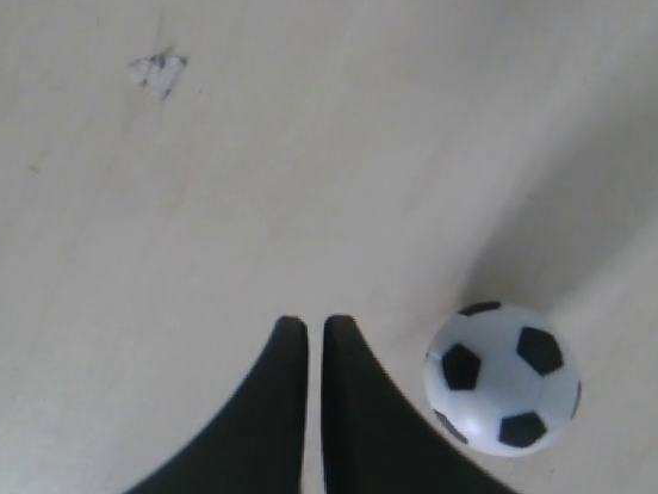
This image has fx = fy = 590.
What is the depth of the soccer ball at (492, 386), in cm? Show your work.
Real size ≈ 3.2 cm
Edges: (444, 424), (557, 337)
Apparent size = √((557 - 444)² + (424 - 337)²) = 143 px
Depth = focal length · real size / apparent size = 590 · 3.2 / 143 = 13.2 cm
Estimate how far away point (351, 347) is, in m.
0.101
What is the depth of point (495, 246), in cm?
15.0
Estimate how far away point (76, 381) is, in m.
0.157
